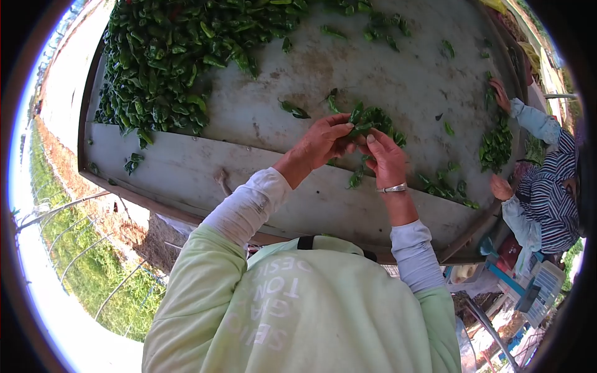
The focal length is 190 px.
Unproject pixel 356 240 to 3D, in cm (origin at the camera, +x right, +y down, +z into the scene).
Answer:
(15.7, 14.9, 50.1)

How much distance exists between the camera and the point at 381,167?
303mm

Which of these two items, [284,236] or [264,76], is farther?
[284,236]

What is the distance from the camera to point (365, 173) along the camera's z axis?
431 mm

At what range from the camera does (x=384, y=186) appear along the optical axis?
30.3 centimetres

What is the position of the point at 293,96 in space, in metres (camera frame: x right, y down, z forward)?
(-0.014, -0.209, 0.400)

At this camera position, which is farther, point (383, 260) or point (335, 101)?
point (383, 260)

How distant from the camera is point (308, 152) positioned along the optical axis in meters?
0.30

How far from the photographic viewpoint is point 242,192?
0.30 metres

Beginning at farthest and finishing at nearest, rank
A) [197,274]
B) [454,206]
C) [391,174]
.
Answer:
[454,206], [391,174], [197,274]

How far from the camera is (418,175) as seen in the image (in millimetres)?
452

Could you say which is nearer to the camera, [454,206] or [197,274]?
[197,274]

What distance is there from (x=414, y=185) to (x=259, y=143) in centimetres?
42.9

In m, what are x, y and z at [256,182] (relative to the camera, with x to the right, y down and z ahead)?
(-0.069, -0.008, 0.298)

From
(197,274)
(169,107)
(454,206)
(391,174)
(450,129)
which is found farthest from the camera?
(454,206)

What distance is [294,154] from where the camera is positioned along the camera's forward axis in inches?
12.14

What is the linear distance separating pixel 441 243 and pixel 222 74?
0.88m

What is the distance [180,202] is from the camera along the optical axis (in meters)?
0.47

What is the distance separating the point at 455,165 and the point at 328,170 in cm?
40.8

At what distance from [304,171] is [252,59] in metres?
0.30

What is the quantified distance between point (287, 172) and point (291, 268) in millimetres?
152

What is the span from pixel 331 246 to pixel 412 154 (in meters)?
0.33

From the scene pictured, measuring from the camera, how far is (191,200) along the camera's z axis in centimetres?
46.6
